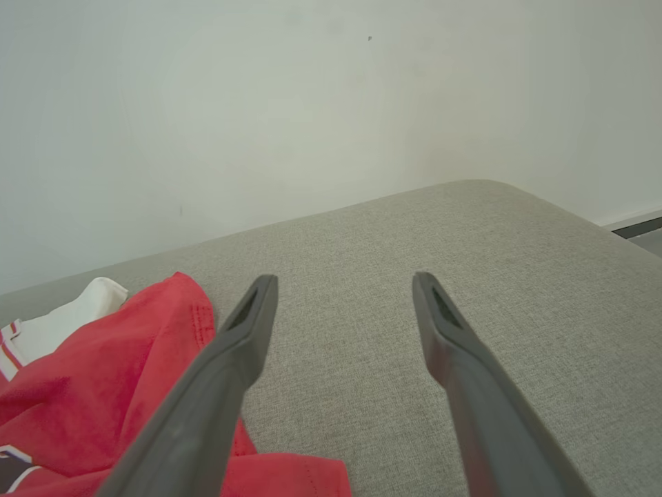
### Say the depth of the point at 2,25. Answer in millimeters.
It's about 493 mm away.

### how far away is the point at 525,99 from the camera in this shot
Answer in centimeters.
Maybe 61.1 cm.

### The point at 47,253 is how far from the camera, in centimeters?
It's about 62.2 cm away.

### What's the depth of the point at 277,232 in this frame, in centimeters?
Its depth is about 43.8 cm.

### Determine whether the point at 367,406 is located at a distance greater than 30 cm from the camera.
No.

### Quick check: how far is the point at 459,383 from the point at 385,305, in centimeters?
19.0 cm

